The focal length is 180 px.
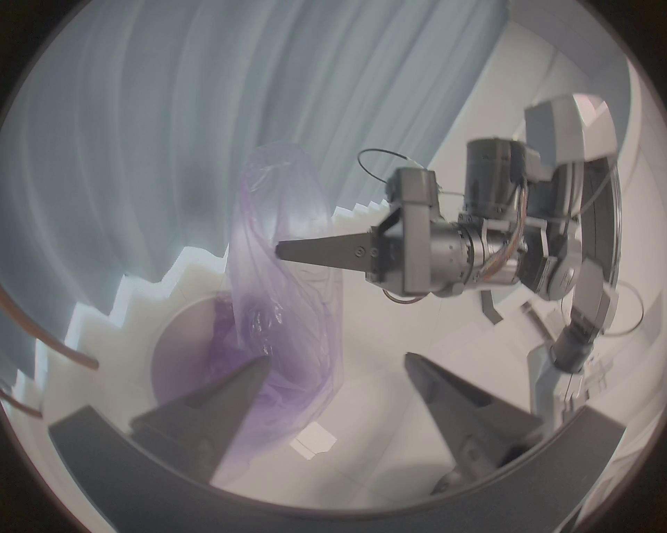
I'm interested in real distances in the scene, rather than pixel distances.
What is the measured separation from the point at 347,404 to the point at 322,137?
794 millimetres

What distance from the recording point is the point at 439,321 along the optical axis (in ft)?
2.478

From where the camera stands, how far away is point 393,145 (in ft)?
2.739

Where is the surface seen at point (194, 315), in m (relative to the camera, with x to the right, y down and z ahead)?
(-0.211, 0.074, 0.226)

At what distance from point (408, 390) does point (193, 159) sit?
861 mm

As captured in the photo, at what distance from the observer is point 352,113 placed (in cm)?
50.1

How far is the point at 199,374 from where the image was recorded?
0.281 metres

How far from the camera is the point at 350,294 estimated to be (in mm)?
658

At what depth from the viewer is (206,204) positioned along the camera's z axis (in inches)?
15.25

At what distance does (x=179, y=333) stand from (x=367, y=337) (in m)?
0.509

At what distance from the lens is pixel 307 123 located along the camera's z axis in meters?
0.427

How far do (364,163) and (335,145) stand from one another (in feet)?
0.880

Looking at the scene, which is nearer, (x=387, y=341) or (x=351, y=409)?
(x=351, y=409)

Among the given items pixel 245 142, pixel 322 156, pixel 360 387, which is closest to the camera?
pixel 245 142

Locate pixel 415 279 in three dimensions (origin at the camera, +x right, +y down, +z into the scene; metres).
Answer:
(0.049, 0.007, 0.102)

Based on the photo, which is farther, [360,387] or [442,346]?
[442,346]

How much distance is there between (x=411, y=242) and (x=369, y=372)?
501 mm

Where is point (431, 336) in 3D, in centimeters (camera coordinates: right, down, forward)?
(41.4, 29.2, 67.2)

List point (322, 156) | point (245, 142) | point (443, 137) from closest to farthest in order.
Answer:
1. point (245, 142)
2. point (322, 156)
3. point (443, 137)

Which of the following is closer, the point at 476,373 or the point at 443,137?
the point at 476,373

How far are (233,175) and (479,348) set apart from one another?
1.281 m

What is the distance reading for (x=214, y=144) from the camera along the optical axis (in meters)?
0.290

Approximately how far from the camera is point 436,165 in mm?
1597
